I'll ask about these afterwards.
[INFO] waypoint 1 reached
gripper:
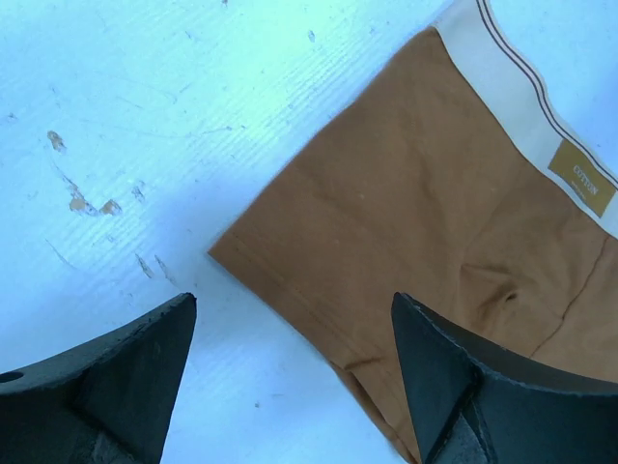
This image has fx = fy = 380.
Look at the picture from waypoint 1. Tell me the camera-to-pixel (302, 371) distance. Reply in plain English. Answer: Pixel (302, 371) sits about 9 inches away.
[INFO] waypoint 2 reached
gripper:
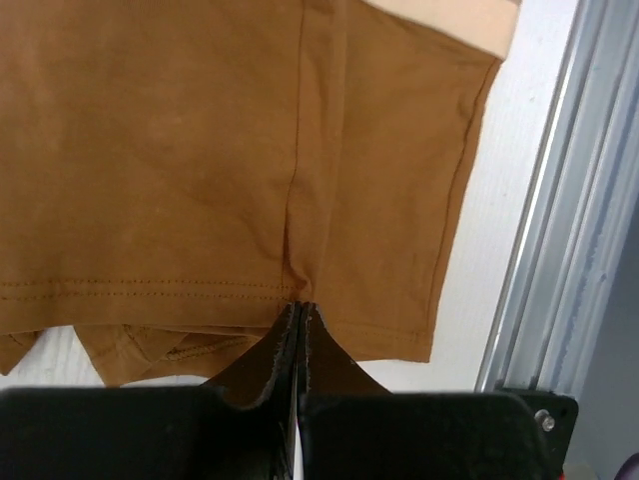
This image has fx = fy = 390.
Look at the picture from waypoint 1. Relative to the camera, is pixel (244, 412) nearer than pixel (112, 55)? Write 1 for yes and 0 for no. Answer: 0
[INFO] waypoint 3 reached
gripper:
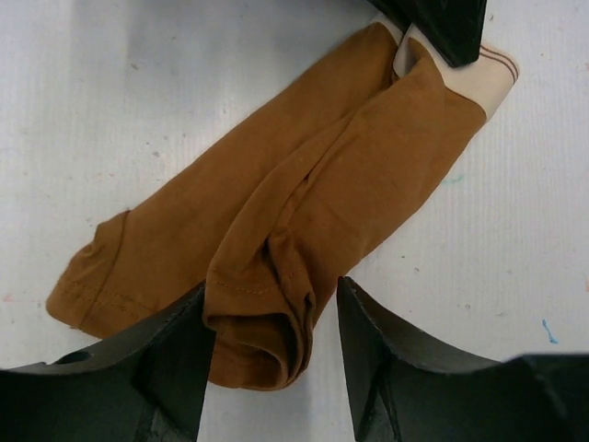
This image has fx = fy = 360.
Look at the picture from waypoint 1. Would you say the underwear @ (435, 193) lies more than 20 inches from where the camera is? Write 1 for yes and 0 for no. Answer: 0
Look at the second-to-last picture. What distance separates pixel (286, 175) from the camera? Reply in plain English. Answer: The depth is 7 inches.
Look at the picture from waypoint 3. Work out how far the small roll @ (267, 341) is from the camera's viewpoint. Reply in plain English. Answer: 6 inches, roughly.
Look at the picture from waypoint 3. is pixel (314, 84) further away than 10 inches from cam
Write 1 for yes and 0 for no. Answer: 0
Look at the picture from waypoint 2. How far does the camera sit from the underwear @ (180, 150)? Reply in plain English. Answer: The camera is 6 inches from the underwear @ (180, 150).
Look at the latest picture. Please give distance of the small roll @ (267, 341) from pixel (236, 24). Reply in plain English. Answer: Somewhere around 6 inches.
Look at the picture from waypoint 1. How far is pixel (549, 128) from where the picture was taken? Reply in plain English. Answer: I'd say 9 inches.
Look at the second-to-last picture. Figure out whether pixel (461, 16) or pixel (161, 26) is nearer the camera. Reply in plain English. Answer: Should be pixel (161, 26).
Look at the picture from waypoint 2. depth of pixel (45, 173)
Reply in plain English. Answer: I'd estimate 6 inches.
